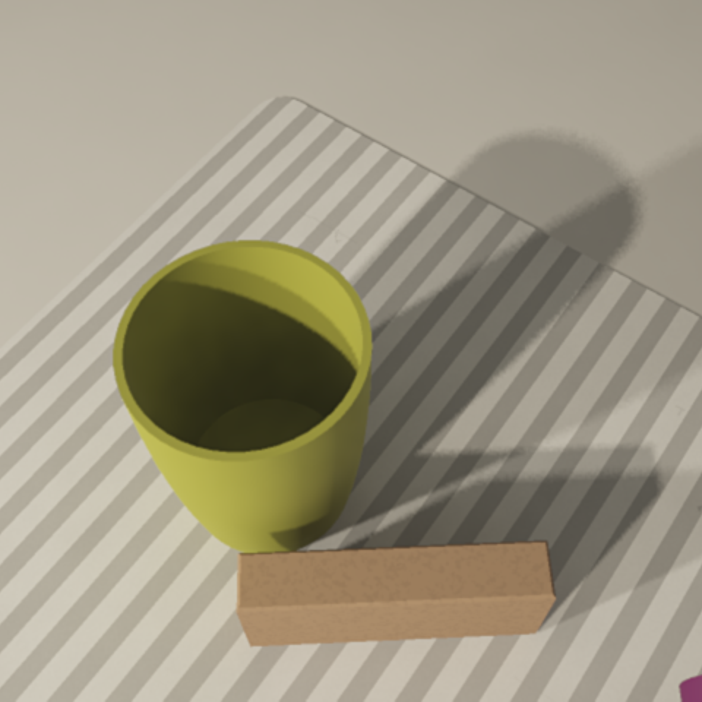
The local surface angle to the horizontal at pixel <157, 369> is 88°.
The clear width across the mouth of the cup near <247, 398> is 5.3cm.
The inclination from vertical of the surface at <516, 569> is 90°.
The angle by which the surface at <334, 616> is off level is 90°.
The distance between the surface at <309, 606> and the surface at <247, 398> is 7.6cm.
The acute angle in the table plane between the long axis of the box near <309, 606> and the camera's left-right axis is 2°.
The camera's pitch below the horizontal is 59°.
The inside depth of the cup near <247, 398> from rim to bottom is 6.9cm.
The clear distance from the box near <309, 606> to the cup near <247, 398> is 0.6cm.
